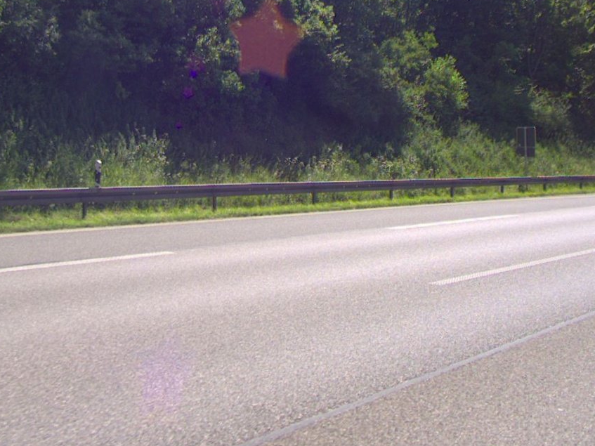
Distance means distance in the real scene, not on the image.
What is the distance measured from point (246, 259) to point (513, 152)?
31.6 meters

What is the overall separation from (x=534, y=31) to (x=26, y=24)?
5089 centimetres

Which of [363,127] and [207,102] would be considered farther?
[363,127]

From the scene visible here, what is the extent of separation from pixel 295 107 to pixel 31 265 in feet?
76.3

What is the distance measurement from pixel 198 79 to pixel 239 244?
13.2m

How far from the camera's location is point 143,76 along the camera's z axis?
24354 millimetres

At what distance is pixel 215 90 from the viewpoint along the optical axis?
2668cm

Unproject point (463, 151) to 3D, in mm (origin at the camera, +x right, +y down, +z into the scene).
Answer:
(8197, -3539, 37280)

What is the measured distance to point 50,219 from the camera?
13620 millimetres

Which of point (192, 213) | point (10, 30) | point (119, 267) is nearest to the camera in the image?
point (119, 267)

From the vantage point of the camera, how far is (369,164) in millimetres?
28984

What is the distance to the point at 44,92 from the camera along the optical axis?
810 inches

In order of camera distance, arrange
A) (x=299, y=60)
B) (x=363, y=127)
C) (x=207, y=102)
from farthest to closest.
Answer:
(x=363, y=127), (x=299, y=60), (x=207, y=102)

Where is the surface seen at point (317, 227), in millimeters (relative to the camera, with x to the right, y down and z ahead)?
(382, 72, 14929)

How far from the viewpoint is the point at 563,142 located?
4619cm

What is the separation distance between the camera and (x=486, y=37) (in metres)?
49.3

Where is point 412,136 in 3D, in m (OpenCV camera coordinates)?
(5.54, -4.17, 36.15)

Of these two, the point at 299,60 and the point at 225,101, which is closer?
the point at 225,101

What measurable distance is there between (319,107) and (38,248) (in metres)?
24.4

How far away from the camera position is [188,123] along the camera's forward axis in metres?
24.5

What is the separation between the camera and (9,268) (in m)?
8.53

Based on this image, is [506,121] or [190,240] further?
[506,121]

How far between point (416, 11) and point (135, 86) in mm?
34549
